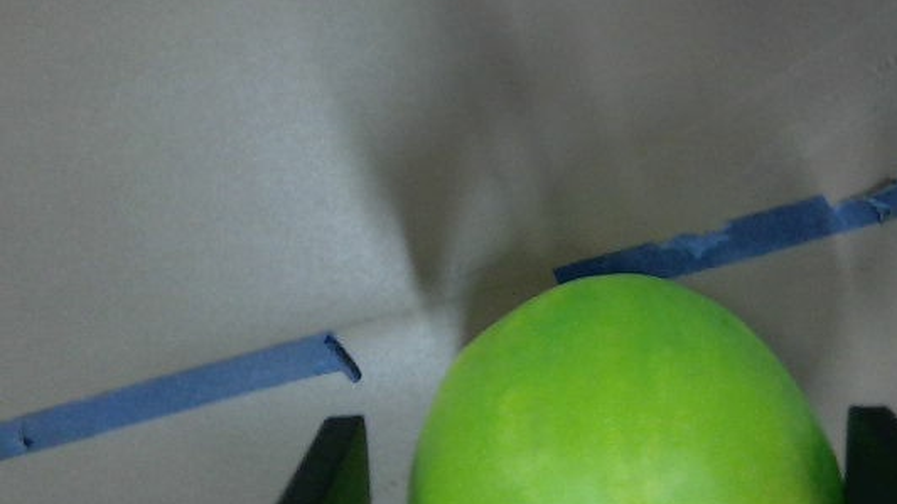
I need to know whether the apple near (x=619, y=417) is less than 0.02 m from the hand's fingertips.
no
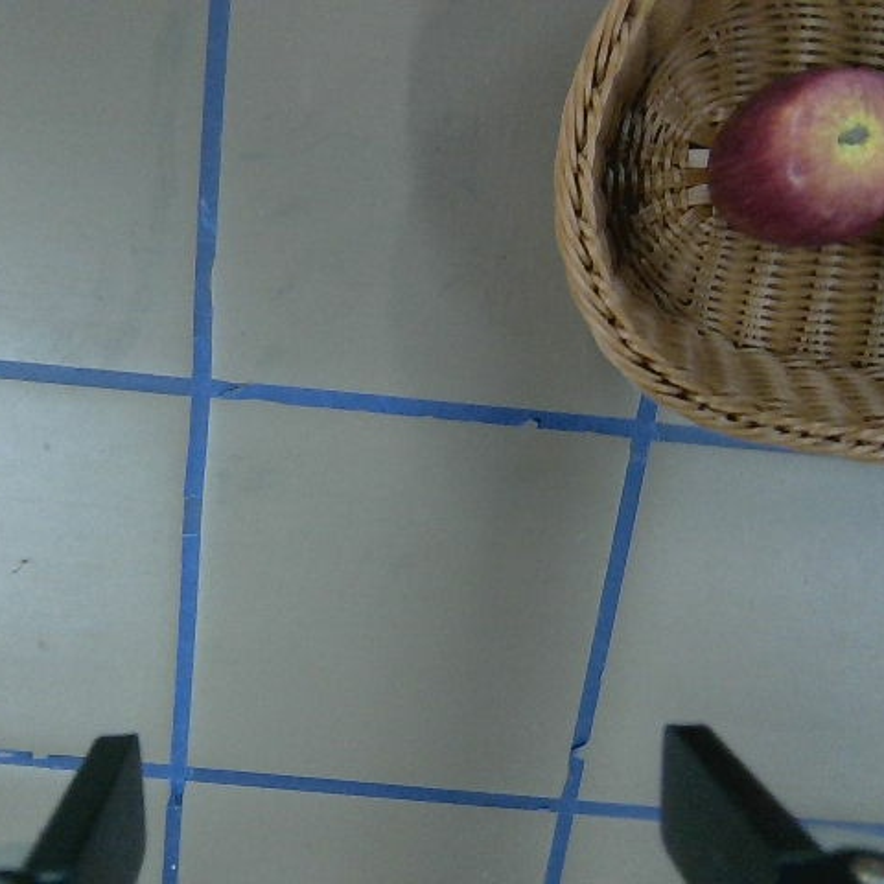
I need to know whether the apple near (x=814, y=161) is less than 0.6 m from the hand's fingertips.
yes
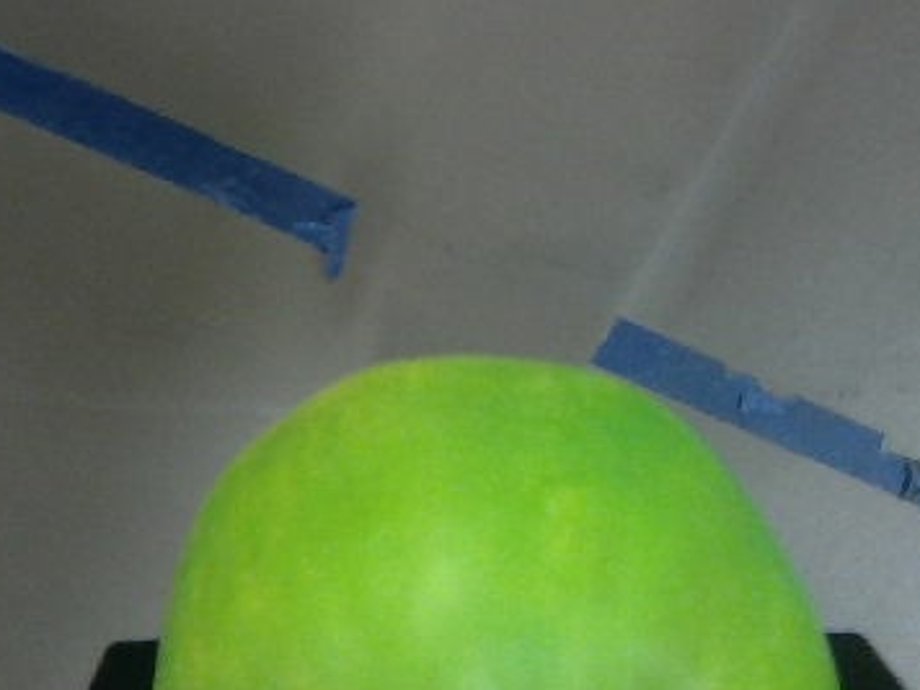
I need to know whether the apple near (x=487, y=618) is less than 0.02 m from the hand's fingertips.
no
